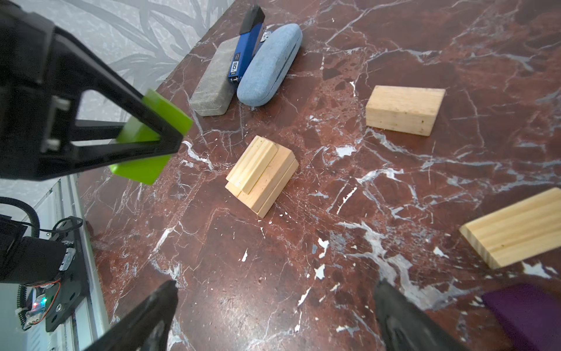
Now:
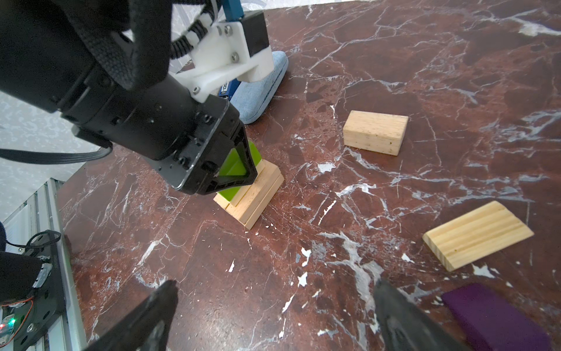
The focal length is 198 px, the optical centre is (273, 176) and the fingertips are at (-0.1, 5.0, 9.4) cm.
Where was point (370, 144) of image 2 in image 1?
[397, 123]
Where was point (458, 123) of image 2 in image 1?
[507, 96]
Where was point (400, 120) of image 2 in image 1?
[435, 94]
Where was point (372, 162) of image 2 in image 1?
[399, 144]
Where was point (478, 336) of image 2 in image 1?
[526, 343]
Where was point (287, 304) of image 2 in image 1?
[303, 297]
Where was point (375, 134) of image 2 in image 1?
[404, 112]
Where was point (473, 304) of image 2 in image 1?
[521, 307]
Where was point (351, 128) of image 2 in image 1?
[376, 106]
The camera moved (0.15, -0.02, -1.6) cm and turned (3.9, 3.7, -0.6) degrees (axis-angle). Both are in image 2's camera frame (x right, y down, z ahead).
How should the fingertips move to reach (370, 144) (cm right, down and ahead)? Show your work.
Match in image 1: (397, 123)
Lens distortion: small
Without the rotation = (397, 123) rotated by (-3.9, -3.7, 0.6) degrees = (379, 140)
Shift in x = 379 - 370 = 9 px, too small to triangulate
Depth ≈ 22.8 cm
Right of the camera ≈ 11.3 cm
Down from the camera ≈ -3.5 cm
Offset = (right, down, depth) - fingertips = (11.3, -3.5, 22.8) - (-0.1, 5.0, 9.4) = (11.4, -8.5, 13.4) cm
Between the fingers? no
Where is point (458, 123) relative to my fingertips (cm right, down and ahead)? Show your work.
Match in image 1: (507, 96)
Lens distortion: small
Without the rotation = (507, 96) rotated by (-3.9, -3.7, 0.6) degrees = (474, 118)
Shift in x = 474 - 458 = 16 px
Pixels from centre = 474 - 273 = 201 px
Depth = (focal length · move right - pixels from centre · move ahead) / shift = (198 · 0.15 - 201 · (-1.6)) / 16 = (29.7 - (-321.6)) / 16 = 351.3 / 16 = 22.0 cm
Right of the camera ≈ 20.7 cm
Down from the camera ≈ -5.6 cm
Offset = (right, down, depth) - fingertips = (20.7, -5.6, 22.0) - (-0.1, 5.0, 9.4) = (20.8, -10.6, 12.6) cm
Between the fingers? no
